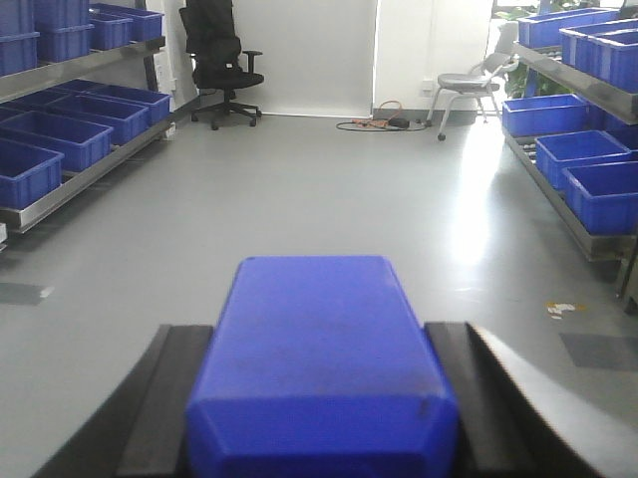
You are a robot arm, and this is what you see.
Query: how far is it pixel [115, 204] to the wider blue block at [317, 299]
1. 1.2 feet
2. 4.7 feet
3. 9.3 feet
4. 2.3 feet
Result: 3.
Query: how far is it pixel [567, 141] to pixel [449, 358]
1. 14.4 feet
2. 5.7 feet
3. 9.1 feet
Result: 3.
Query: how far is it pixel [393, 160] to pixel [392, 375]
1. 6.2 feet
2. 10.9 feet
Result: 2.
